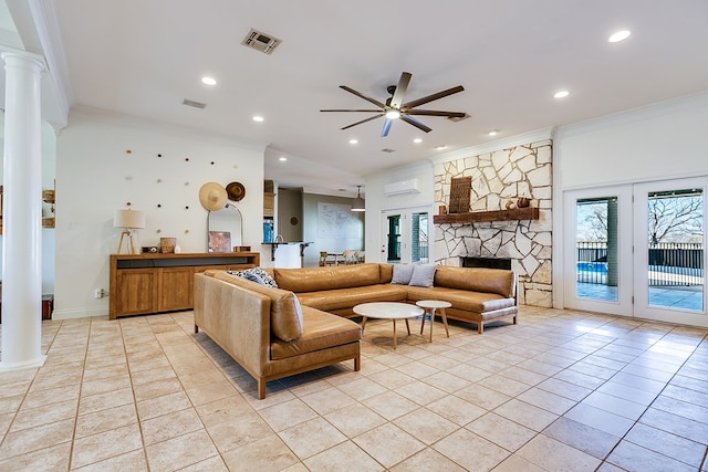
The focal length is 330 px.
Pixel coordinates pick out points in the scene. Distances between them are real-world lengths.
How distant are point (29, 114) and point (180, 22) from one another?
166 cm

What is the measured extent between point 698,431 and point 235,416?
2912 millimetres

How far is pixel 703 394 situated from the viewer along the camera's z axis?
2.55m

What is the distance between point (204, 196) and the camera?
231 inches

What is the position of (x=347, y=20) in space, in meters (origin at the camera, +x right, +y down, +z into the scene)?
(-0.05, -1.89, 2.92)

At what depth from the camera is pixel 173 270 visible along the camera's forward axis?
5266mm

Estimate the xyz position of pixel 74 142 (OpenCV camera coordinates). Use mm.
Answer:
(-4109, -1383, 4918)

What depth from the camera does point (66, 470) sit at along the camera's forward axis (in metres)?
1.68

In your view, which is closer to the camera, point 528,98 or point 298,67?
point 298,67

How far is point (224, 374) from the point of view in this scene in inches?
114

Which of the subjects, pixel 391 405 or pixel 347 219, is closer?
pixel 391 405

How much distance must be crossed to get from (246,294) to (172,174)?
4.01 metres

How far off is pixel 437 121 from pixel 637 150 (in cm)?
290

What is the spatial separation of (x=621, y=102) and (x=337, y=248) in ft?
29.9

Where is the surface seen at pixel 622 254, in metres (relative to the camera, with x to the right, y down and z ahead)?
(4.08, 0.29, 5.08)

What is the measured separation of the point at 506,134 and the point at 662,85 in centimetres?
217

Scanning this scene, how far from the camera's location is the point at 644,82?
4004mm

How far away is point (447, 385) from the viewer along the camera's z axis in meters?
2.69

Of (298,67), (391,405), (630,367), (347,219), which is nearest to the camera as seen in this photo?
(391,405)

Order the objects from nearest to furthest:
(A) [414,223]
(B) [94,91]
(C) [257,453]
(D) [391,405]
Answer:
(C) [257,453] < (D) [391,405] < (B) [94,91] < (A) [414,223]

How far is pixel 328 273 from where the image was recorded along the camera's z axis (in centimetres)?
501

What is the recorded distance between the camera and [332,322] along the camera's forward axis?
2.98m

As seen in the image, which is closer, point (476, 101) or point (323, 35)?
point (323, 35)
